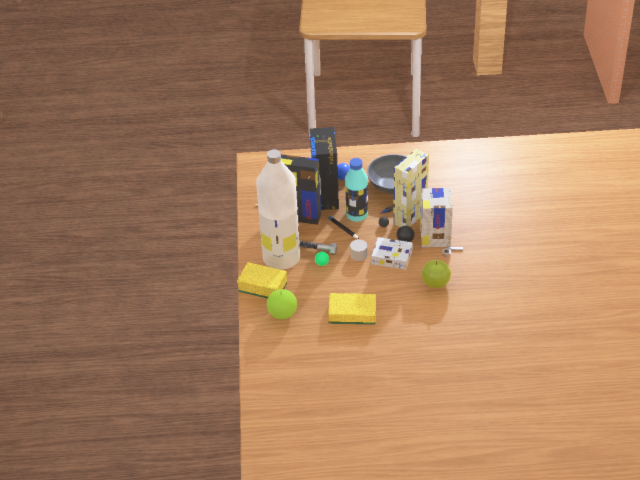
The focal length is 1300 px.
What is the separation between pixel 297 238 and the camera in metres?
2.981

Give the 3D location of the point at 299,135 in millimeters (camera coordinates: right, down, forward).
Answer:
(-76, -387, 4805)

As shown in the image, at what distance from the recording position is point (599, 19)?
16.171 ft

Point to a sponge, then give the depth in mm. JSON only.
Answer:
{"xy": [352, 308], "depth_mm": 2869}

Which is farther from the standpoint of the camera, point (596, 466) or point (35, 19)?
point (35, 19)

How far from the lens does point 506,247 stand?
3.039 meters

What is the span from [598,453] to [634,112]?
2.493m

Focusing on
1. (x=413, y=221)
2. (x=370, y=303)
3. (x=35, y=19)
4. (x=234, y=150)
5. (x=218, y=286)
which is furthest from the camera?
(x=35, y=19)

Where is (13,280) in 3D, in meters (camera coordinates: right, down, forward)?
(-1.015, 0.134, 4.296)

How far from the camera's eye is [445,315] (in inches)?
113.66

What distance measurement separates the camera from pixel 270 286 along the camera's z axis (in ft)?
9.570

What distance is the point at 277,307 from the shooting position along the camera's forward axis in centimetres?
285.4

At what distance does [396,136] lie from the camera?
15.687 ft

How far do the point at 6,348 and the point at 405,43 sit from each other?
208.2 centimetres

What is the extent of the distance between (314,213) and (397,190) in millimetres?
211

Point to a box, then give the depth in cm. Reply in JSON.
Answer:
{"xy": [392, 253], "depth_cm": 299.8}

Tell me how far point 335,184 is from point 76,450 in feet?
4.100

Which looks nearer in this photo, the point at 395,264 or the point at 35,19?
the point at 395,264

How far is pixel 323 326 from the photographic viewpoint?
2.875 m
